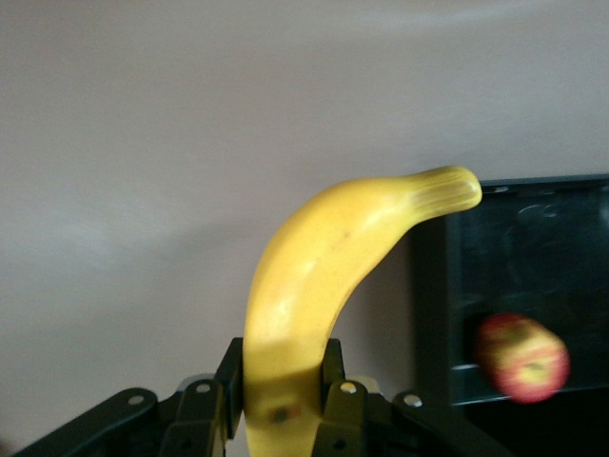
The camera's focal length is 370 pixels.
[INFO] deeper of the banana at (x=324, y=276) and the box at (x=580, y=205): The box.
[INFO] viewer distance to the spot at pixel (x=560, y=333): 15 inches.
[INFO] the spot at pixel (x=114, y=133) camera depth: 13 inches.
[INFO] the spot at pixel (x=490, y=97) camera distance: 14 inches.
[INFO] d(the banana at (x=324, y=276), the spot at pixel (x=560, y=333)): 15 inches.
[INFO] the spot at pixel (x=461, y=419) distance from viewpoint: 4 inches.
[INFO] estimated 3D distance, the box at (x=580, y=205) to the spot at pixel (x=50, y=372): 21 inches.
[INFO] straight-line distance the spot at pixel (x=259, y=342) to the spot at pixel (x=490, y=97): 14 inches.
